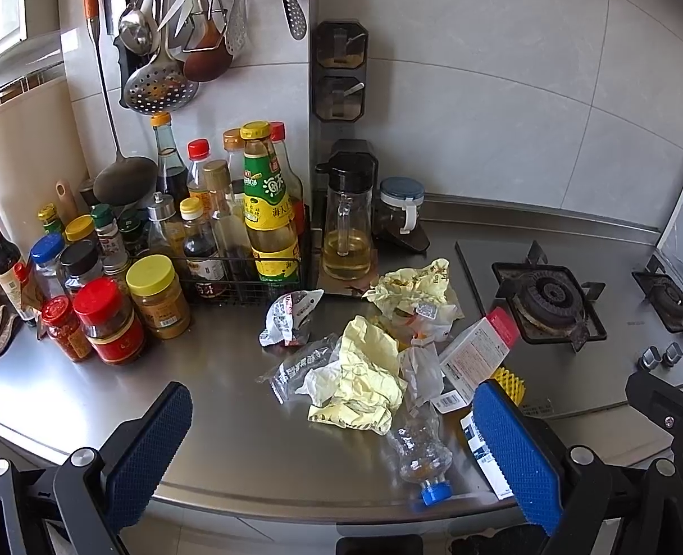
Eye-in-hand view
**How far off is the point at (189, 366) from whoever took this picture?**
Approx. 426 mm.

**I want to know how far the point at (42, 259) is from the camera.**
Approx. 369 mm.

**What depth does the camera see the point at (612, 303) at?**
Approx. 533 mm.

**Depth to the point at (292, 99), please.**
Approx. 463 mm.

